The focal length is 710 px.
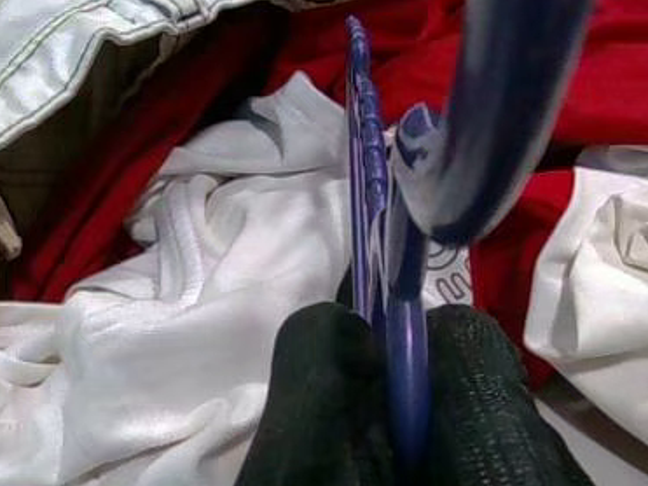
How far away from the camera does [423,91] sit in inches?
11.29

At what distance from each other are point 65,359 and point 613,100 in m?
0.23

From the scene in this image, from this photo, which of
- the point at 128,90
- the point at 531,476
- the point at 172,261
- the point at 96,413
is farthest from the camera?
the point at 128,90

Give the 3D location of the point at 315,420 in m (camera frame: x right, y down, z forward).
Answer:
(-0.001, 0.017, 0.065)

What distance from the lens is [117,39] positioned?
0.22m

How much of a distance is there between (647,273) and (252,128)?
0.500ft

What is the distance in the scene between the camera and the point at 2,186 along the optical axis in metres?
0.26

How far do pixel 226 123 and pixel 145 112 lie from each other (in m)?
0.03

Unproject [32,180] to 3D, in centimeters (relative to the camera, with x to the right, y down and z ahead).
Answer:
(-11.0, -2.3, 26.9)

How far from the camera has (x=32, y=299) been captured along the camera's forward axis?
0.783ft

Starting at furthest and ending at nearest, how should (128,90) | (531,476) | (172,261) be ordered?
(128,90) → (172,261) → (531,476)

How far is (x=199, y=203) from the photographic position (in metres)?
0.25

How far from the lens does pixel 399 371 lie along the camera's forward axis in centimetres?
7.1

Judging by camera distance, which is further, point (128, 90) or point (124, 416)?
point (128, 90)

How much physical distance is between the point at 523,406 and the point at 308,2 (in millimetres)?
246

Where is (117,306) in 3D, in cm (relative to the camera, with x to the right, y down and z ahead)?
(-5.5, 1.7, 18.7)

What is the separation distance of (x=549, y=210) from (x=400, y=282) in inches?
7.18

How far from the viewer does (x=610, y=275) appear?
0.23 metres

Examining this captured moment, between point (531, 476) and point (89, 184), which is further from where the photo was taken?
point (89, 184)

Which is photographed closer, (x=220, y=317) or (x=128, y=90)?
(x=220, y=317)

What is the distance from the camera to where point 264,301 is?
0.20 m

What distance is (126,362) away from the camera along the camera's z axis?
0.576 feet

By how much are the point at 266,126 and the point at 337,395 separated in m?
0.21
